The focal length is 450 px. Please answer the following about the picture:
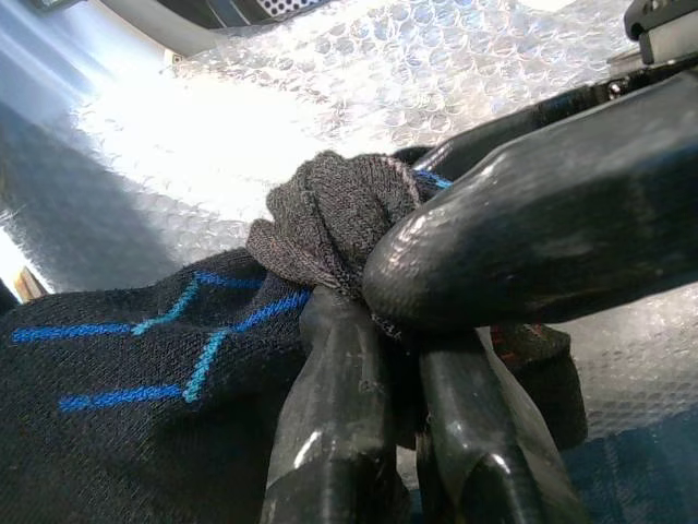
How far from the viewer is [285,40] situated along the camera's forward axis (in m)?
0.173

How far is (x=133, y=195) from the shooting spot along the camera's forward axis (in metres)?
0.191

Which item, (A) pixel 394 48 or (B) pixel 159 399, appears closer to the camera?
(B) pixel 159 399

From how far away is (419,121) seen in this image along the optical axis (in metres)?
0.172

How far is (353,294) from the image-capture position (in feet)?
0.258

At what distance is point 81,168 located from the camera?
189 millimetres

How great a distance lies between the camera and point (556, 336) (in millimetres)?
102

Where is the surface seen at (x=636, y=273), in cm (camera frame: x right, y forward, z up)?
(3.3, 5.1, -0.1)

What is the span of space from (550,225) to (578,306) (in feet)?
0.043

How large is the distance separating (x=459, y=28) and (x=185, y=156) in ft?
0.389

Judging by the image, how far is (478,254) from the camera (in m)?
0.055

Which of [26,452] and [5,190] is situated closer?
[26,452]

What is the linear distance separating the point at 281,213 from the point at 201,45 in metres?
0.130

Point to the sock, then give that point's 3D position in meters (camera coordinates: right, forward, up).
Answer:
(338, 213), at (-0.002, 0.078, 0.008)

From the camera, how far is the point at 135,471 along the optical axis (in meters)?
0.083

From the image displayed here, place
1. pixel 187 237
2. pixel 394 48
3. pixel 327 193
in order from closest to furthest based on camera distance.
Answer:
pixel 327 193, pixel 394 48, pixel 187 237

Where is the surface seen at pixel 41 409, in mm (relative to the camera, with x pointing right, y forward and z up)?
(-59, 84, -28)
